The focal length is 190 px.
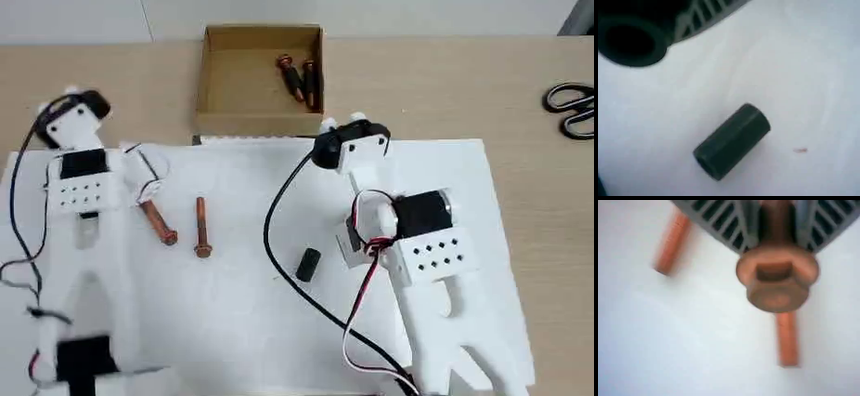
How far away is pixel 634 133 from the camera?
0.23 metres

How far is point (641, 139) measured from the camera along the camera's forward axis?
23.2cm

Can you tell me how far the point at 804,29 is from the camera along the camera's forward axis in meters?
0.20

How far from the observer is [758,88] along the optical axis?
0.22m

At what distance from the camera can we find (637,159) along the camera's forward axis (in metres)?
0.23

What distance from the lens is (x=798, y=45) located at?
0.21m

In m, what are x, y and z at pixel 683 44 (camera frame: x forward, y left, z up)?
(0.210, 0.049, 0.057)

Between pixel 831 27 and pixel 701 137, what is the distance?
196mm

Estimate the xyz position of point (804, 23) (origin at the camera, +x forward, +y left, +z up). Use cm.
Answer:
(20.3, -8.4, 7.8)

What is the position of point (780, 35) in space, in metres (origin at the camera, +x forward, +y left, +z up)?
(0.206, -0.059, 0.066)

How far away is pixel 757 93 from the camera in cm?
22.0

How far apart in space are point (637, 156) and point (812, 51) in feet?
0.80

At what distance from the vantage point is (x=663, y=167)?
0.23 meters

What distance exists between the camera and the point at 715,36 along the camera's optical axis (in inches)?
8.17
